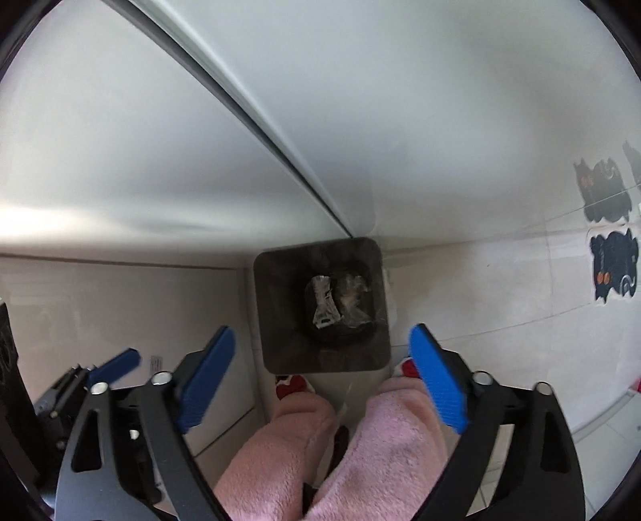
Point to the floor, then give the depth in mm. x=501, y=301, 577 millimetres
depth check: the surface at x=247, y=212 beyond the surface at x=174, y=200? yes
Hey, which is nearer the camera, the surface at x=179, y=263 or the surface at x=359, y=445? The surface at x=359, y=445, I think.
